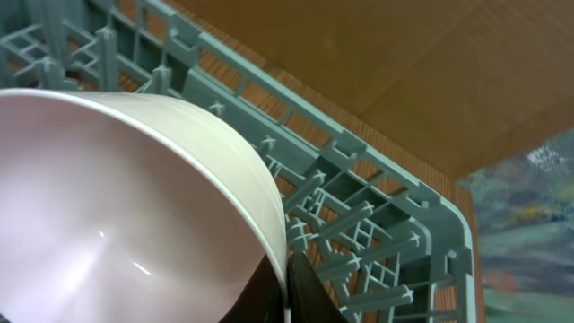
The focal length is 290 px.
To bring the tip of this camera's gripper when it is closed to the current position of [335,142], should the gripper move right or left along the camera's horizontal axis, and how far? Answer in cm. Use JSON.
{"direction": "right", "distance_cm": 5.1}

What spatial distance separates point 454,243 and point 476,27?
0.812ft

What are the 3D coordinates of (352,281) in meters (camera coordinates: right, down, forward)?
(0.075, 0.132, 0.316)

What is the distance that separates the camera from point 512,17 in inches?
12.49

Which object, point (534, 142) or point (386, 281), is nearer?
point (386, 281)

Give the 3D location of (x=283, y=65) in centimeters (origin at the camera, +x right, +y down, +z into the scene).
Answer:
(-0.1, -14.8, 45.1)

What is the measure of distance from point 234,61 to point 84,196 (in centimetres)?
17.8

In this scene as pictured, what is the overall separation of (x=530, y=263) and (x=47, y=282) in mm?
805

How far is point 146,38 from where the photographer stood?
281mm

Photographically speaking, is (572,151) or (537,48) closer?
(537,48)

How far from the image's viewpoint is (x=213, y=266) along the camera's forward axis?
13.9 centimetres

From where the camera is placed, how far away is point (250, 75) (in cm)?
27.0

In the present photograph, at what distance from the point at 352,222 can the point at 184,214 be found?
175 millimetres

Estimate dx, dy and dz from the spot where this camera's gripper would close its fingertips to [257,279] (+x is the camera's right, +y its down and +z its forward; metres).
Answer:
(-0.006, -0.005, -0.022)

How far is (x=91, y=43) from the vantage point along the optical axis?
0.283 metres

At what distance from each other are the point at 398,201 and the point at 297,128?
13.5cm

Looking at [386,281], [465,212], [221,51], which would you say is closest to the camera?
[221,51]

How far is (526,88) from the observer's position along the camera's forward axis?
0.366m

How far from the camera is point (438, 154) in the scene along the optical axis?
48.2cm

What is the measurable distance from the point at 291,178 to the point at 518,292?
72.0 cm

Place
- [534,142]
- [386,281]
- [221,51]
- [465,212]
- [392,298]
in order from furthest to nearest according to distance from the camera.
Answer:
[465,212] → [534,142] → [386,281] → [221,51] → [392,298]

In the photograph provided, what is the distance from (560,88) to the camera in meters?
0.354

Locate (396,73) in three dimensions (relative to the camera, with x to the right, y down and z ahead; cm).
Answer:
(15.7, -12.2, 40.5)

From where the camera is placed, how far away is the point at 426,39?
36.1 centimetres

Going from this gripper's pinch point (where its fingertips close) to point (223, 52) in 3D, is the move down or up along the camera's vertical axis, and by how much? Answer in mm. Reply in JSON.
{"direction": "up", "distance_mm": 133}

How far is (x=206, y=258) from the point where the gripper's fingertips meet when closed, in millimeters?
60

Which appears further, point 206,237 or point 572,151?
point 572,151
